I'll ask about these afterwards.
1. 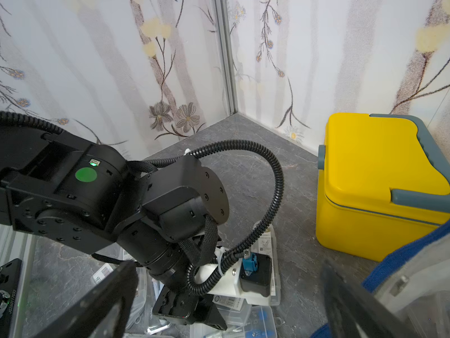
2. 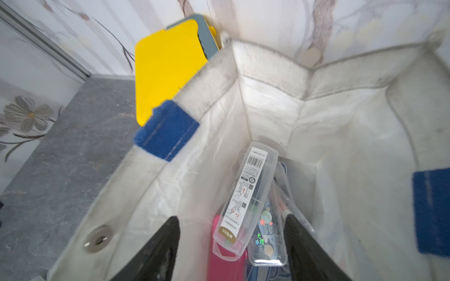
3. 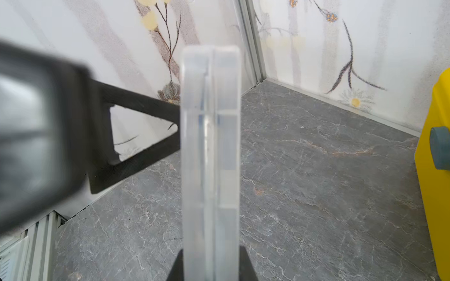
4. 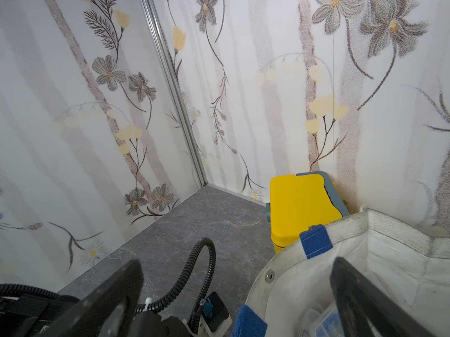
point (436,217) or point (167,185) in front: point (436,217)
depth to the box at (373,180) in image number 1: 27 centimeters
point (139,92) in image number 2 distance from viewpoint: 27 centimeters
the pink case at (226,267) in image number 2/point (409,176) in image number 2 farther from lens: the pink case at (226,267) in image number 2
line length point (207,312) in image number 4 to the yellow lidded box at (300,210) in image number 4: 26 centimeters
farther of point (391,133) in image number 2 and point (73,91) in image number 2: point (73,91) in image number 2
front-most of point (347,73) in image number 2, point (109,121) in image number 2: point (347,73) in image number 2
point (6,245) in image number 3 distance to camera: 53 centimeters
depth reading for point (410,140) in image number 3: 42 centimeters
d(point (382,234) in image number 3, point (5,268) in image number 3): 78 centimeters
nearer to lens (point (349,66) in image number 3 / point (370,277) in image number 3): point (370,277) in image number 3
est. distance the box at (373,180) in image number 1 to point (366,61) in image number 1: 26 centimeters
